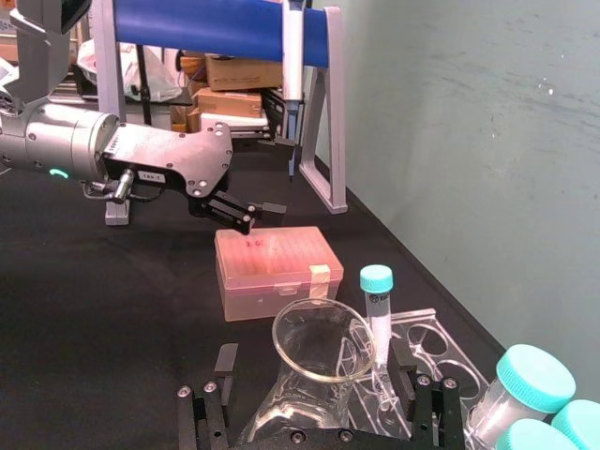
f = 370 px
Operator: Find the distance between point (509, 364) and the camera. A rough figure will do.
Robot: around 196 millimeters
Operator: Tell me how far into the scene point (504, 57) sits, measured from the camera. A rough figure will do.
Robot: around 745 millimeters
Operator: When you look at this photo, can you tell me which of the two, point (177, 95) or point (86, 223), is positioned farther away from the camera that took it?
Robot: point (177, 95)
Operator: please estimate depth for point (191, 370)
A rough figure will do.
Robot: around 300 millimeters
